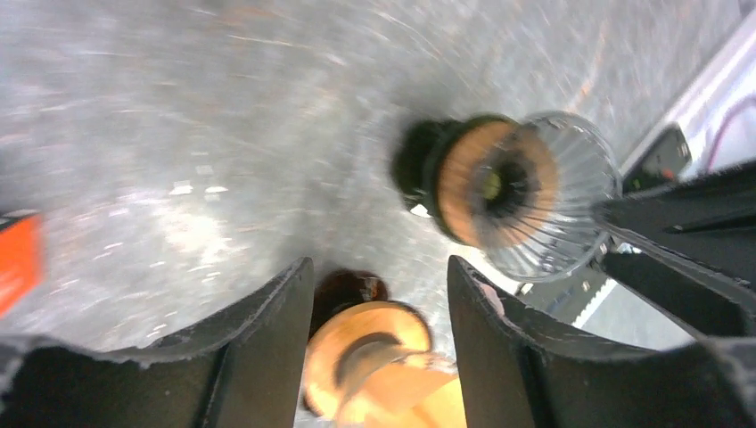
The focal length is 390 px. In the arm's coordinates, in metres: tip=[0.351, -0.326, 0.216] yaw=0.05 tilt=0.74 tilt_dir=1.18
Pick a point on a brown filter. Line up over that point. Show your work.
Brown filter: pixel (531, 155)
Where the gripper would land: (295, 187)
Gap right in the picture ≈ 0.149 m
Gap up in the picture ≈ 0.031 m
Picture right, in the arm's axes = (cos(yaw), sin(yaw)) = (cos(0.05), sin(0.05)) = (0.999, 0.050)
Picture up, in the arm's axes = (-sin(yaw), cos(yaw)) = (-0.050, 0.999)
Move = gap right · picture right + gap up · picture up = 0.149 · (0.999, 0.050) + 0.031 · (-0.050, 0.999) = (0.147, 0.038) m
New position = tip + move = (0.351, -0.326) + (0.147, 0.038) = (0.498, -0.288) m
Length of the move = √(0.147² + 0.038²) = 0.152 m
Lined up to begin with (within 0.02 m)? 0.152 ≥ 0.02, so no
